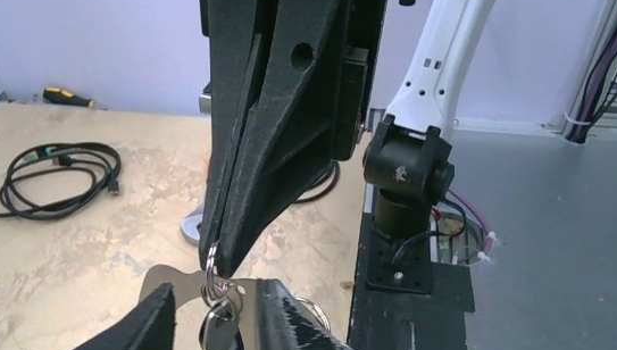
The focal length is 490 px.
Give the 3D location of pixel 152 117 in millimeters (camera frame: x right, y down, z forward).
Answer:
(-277, -102, 845)

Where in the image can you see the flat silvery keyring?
(173, 280)

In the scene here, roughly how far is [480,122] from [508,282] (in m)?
0.34

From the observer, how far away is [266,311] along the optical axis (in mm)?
118

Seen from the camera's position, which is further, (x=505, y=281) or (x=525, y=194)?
(x=525, y=194)

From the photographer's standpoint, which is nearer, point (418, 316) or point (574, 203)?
point (418, 316)

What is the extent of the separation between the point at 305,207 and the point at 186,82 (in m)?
0.37

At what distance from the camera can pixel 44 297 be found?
51.4cm

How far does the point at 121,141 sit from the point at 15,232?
0.774 ft

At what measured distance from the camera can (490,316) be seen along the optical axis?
1.689 ft

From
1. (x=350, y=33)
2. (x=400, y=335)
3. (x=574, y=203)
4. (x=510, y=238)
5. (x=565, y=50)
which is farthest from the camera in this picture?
(x=565, y=50)

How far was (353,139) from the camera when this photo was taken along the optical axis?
0.22m

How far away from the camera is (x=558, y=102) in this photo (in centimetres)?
79.6

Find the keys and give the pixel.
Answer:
[221, 341]

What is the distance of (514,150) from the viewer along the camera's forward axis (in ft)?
2.51

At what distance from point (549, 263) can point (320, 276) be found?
0.26m

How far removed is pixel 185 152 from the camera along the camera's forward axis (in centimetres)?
75.6

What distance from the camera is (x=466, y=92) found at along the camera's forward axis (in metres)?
0.81

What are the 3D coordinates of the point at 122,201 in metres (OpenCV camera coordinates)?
(-0.260, 0.037, 0.654)
